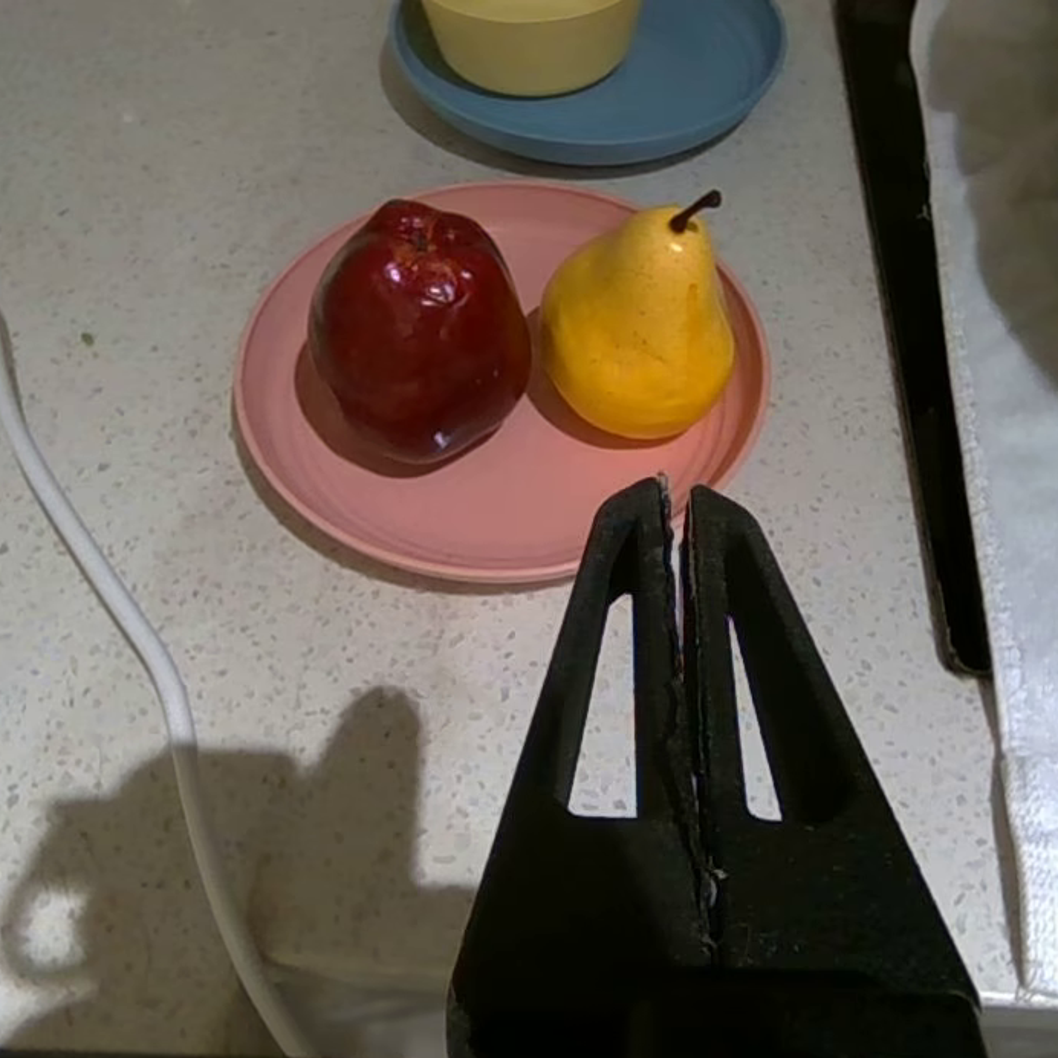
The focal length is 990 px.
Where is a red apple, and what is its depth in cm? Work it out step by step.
Position in the image: (418, 338)
Edges: (341, 251), (506, 416)
Size in the image = √((506 - 341)² + (416 - 251)²) = 233 px
True size ≈ 7.2 cm
Depth = focal length · true size / size in the image = 990 · 7.2 / 233 = 30.6 cm
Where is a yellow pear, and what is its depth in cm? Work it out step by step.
Position in the image: (635, 308)
Edges: (626, 221), (647, 439)
Size in the image = √((647 - 626)² + (439 - 221)²) = 219 px
True size ≈ 7.2 cm
Depth = focal length · true size / size in the image = 990 · 7.2 / 219 = 32.5 cm
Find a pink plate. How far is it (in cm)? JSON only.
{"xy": [479, 517], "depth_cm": 33.4}
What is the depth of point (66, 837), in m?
0.278
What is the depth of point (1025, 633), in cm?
31.5
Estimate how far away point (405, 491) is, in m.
0.338
